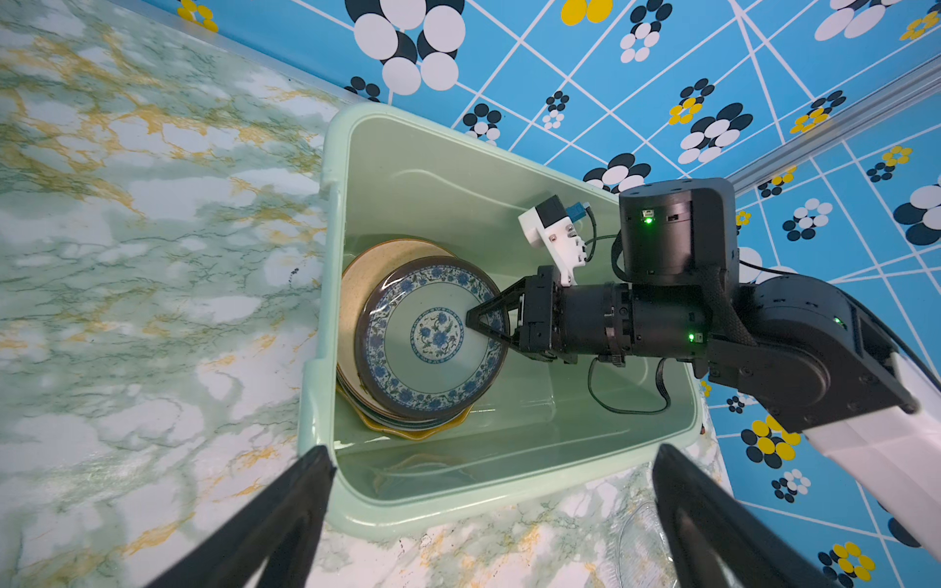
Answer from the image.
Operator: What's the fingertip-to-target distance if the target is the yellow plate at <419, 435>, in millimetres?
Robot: 270 millimetres
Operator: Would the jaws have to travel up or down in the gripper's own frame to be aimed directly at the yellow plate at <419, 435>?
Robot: down
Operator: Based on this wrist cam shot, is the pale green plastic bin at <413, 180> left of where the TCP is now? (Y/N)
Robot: Y
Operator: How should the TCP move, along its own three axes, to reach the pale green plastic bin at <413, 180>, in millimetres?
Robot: 67 millimetres left, 23 millimetres up and 245 millimetres forward
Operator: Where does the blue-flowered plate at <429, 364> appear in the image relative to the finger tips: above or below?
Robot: above
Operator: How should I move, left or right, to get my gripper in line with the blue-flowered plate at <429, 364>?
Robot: left
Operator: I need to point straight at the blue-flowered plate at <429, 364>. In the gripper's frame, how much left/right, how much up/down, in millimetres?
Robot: 62 millimetres left and 150 millimetres down
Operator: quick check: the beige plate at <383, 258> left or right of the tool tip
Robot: left
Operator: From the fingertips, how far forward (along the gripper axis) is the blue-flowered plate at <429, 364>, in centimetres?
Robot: 21.2 centimetres
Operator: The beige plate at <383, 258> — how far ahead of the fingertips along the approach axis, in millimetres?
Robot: 254 millimetres
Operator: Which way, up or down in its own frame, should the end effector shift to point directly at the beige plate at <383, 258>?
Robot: down
